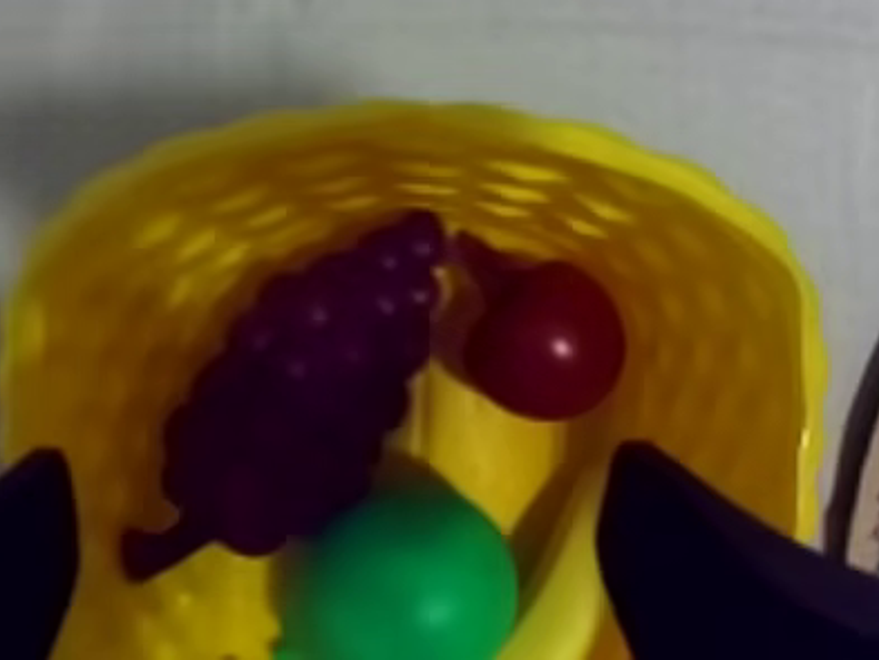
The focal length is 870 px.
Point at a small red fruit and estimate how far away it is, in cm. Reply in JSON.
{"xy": [544, 338], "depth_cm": 25.0}
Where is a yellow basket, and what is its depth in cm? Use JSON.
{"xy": [240, 189], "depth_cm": 22.0}
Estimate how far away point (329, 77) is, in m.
0.307
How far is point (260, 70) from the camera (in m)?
0.312
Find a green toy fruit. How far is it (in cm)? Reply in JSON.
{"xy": [399, 576], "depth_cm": 23.6}
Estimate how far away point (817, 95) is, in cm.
28.3
